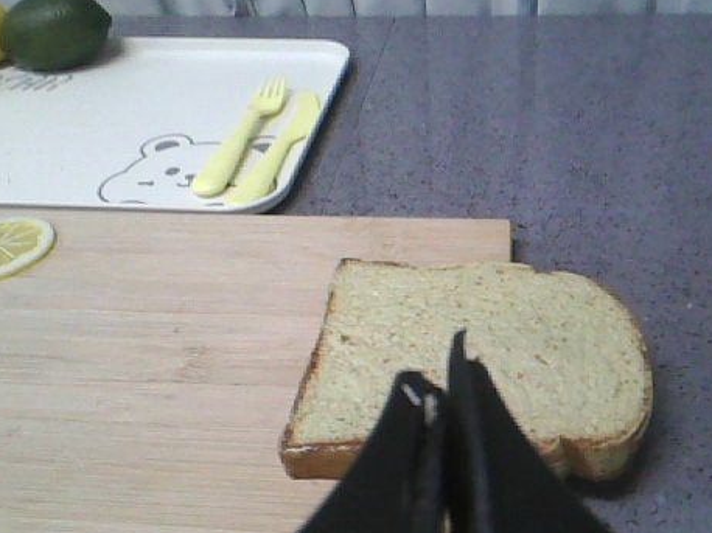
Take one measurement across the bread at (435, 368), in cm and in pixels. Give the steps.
Real span ≈ 14.1 cm
Endpoints: (307, 368), (649, 370)
Span in pixels = √((649 − 307)² + (370 − 368)²) = 342 px
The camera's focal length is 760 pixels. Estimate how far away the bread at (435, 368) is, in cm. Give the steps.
Depth = focal length × real span ÷ span in pixels = 760 × 14.1 ÷ 342 = 31.3 cm
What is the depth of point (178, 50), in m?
0.68
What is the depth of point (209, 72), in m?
0.65
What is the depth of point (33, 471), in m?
0.30
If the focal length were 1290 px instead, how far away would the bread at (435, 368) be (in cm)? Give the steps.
Depth = focal length × real span ÷ span in pixels = 1290 × 14.1 ÷ 342 = 53.2 cm
